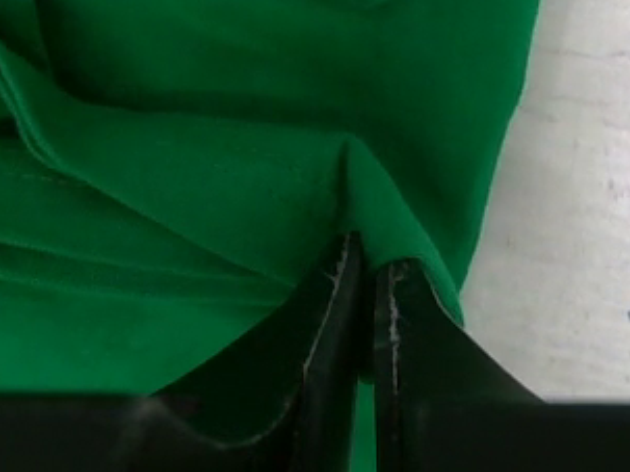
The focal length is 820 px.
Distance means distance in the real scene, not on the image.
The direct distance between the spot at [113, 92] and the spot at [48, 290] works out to 4.2 cm.
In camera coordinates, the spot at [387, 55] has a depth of 15.1 cm.
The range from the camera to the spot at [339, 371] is 9.0 cm.
